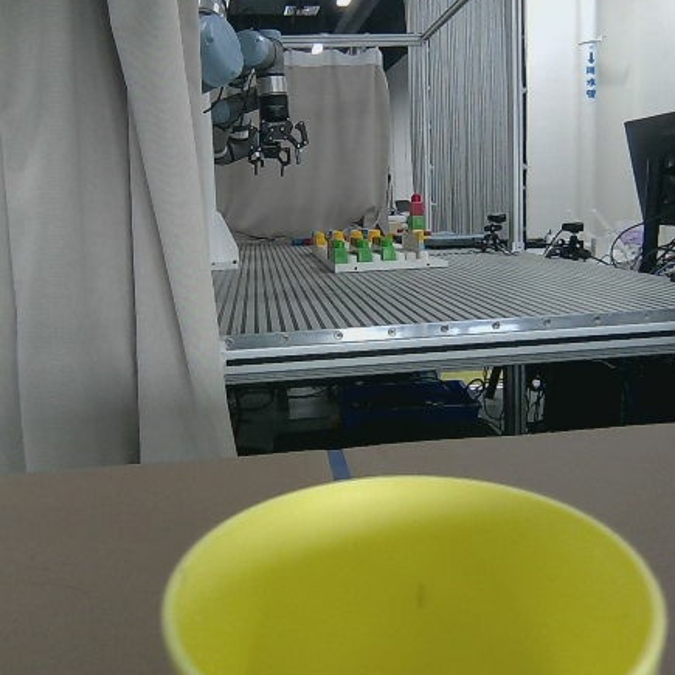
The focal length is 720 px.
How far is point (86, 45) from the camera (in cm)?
91.0
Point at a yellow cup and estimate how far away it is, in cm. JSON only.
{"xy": [401, 574], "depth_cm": 15.0}
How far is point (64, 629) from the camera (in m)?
0.282
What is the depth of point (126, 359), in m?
0.983
